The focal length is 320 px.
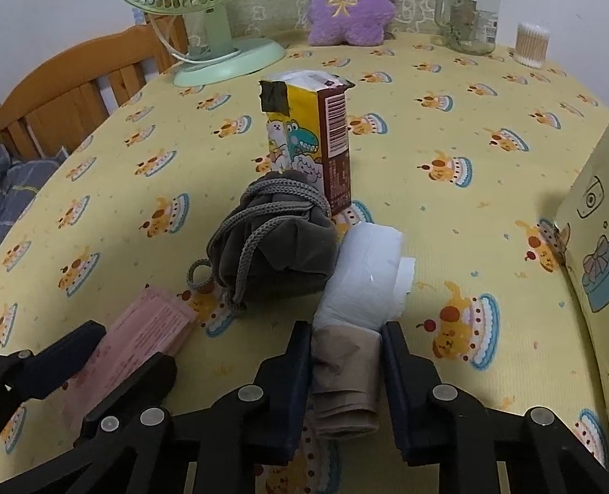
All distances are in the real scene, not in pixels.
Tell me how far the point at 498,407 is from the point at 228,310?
0.409ft

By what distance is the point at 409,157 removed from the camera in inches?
8.14

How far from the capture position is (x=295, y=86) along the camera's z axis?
133 millimetres

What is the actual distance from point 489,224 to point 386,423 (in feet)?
0.395

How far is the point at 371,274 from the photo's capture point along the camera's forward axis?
0.125 metres

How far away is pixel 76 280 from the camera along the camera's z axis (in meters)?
0.176

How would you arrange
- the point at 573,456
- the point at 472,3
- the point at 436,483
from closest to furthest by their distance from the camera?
the point at 573,456, the point at 436,483, the point at 472,3

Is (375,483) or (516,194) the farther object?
(516,194)

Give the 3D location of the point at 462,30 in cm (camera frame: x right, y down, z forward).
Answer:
(22.5, -33.2, 36.4)

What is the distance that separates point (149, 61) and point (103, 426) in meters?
0.745

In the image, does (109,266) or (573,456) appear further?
(109,266)

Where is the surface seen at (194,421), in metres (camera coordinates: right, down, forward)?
(-0.030, 0.045, 0.072)

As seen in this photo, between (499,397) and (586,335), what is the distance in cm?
5.9

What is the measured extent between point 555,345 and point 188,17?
740mm

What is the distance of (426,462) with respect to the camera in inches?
2.40

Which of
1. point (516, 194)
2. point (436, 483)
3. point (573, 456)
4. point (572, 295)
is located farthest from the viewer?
point (516, 194)

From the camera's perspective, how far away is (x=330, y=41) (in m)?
0.429

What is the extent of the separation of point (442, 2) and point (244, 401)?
54.3cm

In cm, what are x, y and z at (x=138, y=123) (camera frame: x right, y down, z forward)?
(-20.0, -14.4, 32.7)

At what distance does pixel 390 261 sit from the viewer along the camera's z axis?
130 mm

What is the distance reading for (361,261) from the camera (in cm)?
12.8

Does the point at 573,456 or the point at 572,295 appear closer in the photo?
the point at 573,456

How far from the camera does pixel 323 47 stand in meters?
0.430
